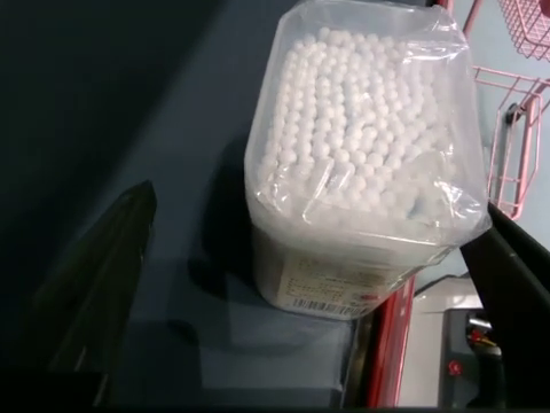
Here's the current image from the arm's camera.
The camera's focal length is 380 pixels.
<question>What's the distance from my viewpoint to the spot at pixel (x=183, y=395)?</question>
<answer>About 14.3 cm from the camera.</answer>
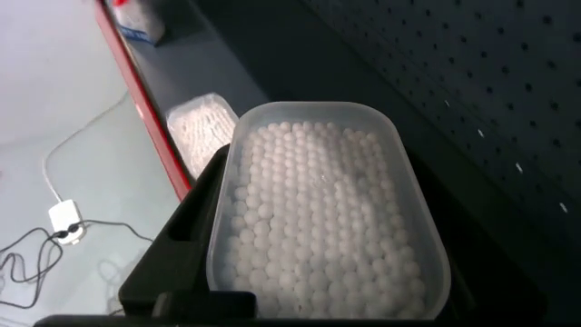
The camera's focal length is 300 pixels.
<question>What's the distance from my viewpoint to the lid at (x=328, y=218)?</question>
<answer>About 9.3 cm from the camera.</answer>
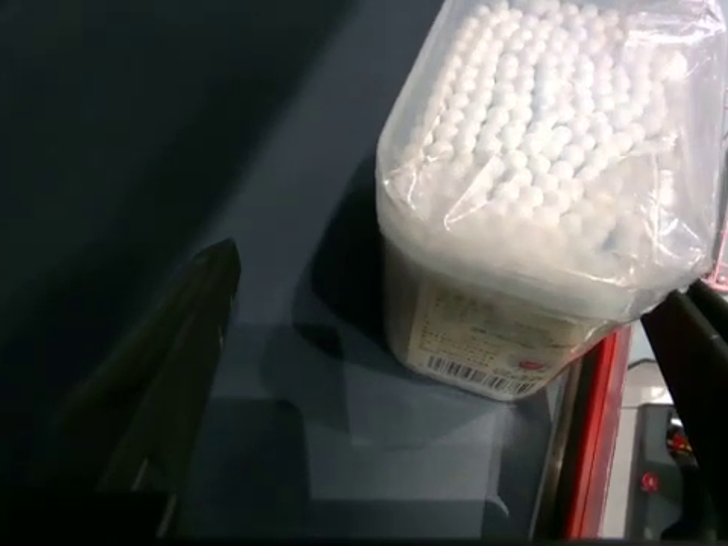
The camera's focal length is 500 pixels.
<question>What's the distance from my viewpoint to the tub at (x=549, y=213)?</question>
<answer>About 8.6 cm from the camera.</answer>
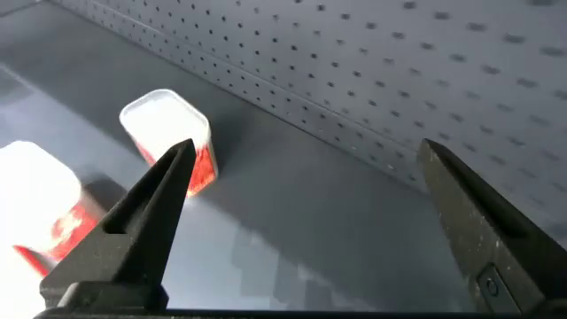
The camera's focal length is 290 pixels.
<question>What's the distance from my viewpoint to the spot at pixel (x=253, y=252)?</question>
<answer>About 28.9 cm from the camera.</answer>
